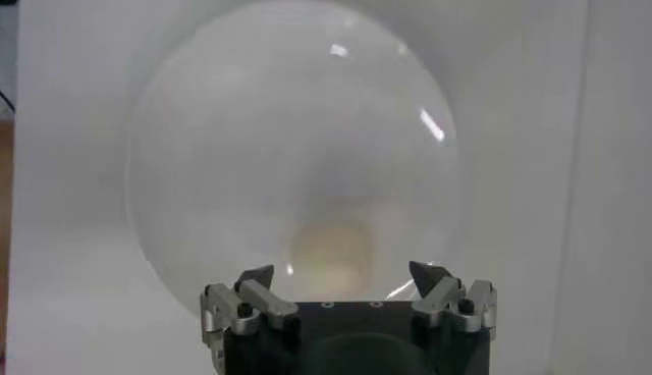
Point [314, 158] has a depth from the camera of 32.8 centimeters.
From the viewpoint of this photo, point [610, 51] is 40.3 centimeters away.
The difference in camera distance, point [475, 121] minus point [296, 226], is 5.5 centimeters.
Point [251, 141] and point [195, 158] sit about 5.1 centimeters from each other.
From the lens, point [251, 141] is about 30.7 centimeters away.
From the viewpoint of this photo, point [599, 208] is 40.6 centimeters away.
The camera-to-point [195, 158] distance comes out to 28.9 centimeters.
